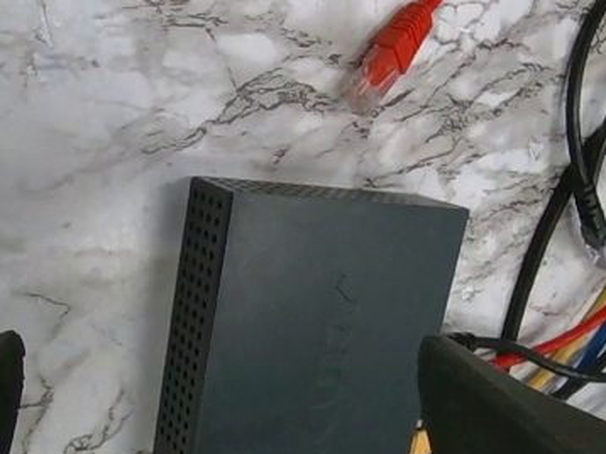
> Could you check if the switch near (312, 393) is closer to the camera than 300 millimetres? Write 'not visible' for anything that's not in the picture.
yes
